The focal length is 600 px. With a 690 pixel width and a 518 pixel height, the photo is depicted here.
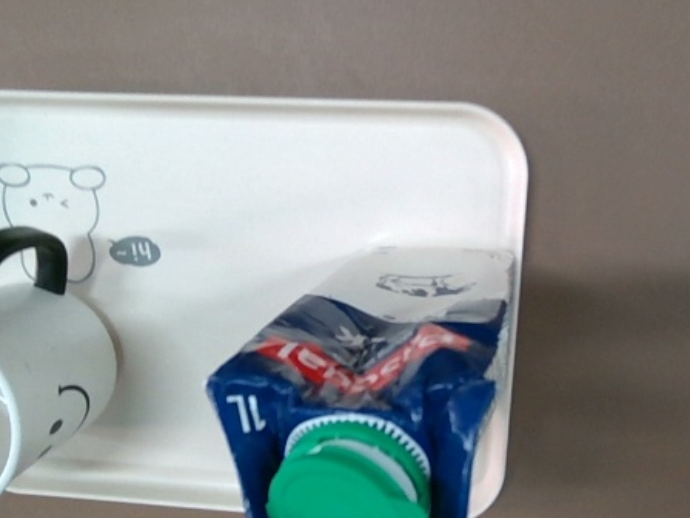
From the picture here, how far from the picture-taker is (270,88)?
0.311 metres

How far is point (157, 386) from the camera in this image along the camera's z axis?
34.3 cm

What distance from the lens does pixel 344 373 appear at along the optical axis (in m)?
0.115

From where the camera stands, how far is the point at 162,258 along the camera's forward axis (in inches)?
13.05

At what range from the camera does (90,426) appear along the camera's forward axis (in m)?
0.354

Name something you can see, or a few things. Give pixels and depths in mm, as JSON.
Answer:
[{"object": "milk", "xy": [373, 417], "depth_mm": 102}]

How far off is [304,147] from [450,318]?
0.600 ft

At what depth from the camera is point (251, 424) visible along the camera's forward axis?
109 mm

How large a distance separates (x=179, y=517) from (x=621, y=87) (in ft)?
1.106

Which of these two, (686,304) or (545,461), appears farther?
(545,461)

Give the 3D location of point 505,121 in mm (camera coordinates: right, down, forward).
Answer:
(80, -68, 291)

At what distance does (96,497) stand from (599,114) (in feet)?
1.131

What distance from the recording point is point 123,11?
0.319m

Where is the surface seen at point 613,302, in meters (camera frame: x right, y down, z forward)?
(0.138, 0.022, 0.293)

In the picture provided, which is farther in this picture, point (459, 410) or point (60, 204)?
point (60, 204)

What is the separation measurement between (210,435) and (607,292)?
0.231 m

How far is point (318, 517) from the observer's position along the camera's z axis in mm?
104

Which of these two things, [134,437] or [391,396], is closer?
[391,396]
